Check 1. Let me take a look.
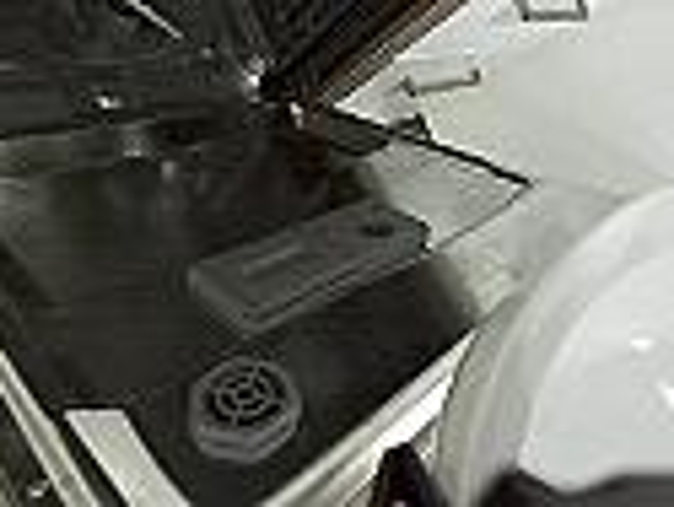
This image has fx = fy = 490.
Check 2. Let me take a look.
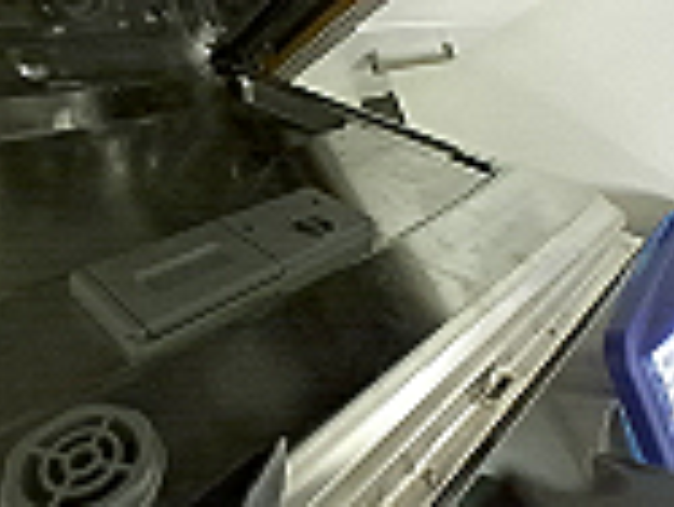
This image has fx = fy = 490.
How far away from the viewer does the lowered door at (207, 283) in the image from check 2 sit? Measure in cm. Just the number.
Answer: 27.8
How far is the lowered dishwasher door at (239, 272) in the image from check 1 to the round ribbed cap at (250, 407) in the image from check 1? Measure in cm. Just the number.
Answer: 13.5
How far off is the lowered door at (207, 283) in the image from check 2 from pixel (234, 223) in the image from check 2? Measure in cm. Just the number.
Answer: 6.6
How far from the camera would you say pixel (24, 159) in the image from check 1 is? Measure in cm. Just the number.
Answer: 55.0
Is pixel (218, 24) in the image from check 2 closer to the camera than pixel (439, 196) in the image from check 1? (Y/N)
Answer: N
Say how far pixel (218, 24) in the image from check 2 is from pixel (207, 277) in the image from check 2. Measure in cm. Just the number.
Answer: 63.6
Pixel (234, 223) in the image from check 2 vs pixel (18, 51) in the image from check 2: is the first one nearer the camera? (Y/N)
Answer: Y
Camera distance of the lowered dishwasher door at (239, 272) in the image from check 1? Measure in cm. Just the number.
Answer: 33.8
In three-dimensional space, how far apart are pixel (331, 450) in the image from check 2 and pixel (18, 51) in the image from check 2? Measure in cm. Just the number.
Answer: 70.2
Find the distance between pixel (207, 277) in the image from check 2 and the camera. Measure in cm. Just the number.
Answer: 28.3
